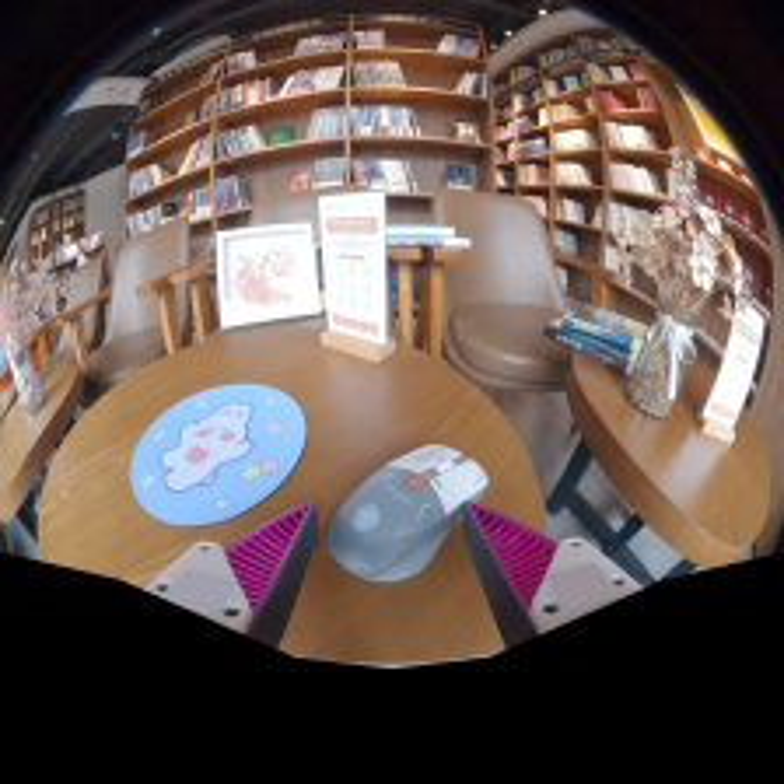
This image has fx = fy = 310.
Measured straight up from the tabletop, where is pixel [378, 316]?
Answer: 0.055 m
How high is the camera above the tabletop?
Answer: 0.194 m
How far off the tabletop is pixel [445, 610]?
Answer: 0.000 m
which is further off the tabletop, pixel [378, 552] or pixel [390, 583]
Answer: pixel [378, 552]
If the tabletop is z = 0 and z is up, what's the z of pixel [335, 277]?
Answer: 0.100 m
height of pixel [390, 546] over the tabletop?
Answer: 0.024 m
